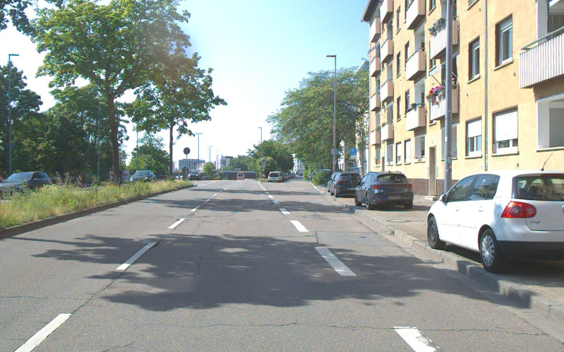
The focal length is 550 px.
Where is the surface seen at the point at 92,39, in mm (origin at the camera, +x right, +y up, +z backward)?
(-8819, 6028, -25394)

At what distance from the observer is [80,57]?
26.1 meters

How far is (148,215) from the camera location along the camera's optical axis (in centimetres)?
1774

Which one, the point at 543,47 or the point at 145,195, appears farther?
the point at 145,195

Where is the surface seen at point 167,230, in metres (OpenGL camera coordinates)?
(-2.86, -1.29, -13.72)

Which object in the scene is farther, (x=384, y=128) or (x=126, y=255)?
(x=384, y=128)

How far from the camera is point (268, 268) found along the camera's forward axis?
28.3ft

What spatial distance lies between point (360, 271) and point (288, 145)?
2179 inches

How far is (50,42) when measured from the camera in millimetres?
25680

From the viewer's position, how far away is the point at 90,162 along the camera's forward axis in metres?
78.2

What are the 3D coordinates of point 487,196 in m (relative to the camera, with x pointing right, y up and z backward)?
(3.25, -0.30, -8.77)

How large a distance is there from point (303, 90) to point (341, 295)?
5919 centimetres

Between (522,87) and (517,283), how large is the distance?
33.8 ft

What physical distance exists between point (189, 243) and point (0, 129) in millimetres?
39211

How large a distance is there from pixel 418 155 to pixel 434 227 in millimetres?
20900

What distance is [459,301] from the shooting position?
6783mm

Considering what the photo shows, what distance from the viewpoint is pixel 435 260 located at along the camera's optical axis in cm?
1011

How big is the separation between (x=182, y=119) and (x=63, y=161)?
19372 millimetres

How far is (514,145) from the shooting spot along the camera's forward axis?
1780 centimetres

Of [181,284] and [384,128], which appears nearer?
[181,284]

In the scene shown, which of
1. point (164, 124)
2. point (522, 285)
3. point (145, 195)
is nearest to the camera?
point (522, 285)

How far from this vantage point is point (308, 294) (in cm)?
697

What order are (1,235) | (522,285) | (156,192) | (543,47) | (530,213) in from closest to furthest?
(522,285), (530,213), (1,235), (543,47), (156,192)
